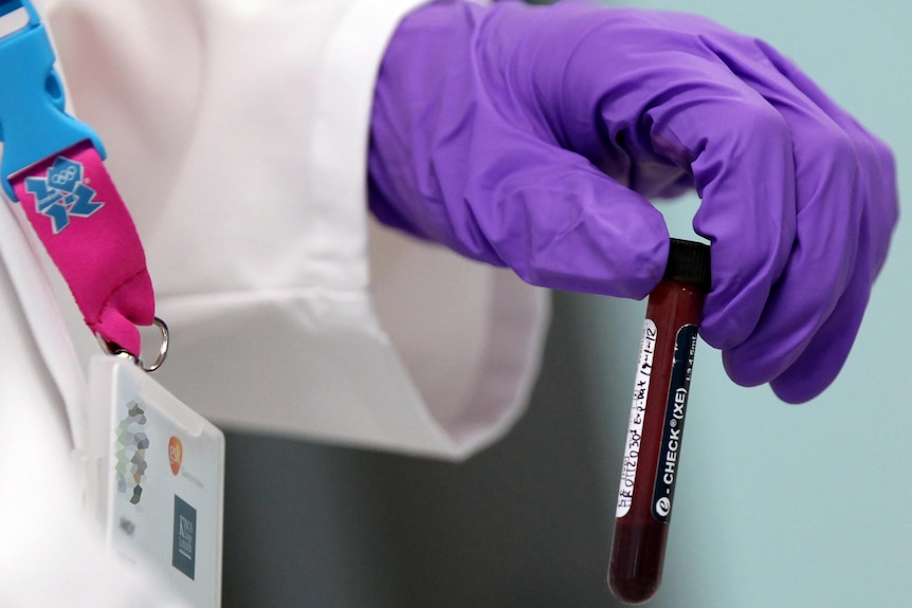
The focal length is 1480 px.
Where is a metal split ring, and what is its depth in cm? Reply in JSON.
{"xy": [135, 358], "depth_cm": 51.7}
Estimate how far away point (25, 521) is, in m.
0.430
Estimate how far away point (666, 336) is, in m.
0.510
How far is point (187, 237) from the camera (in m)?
0.682
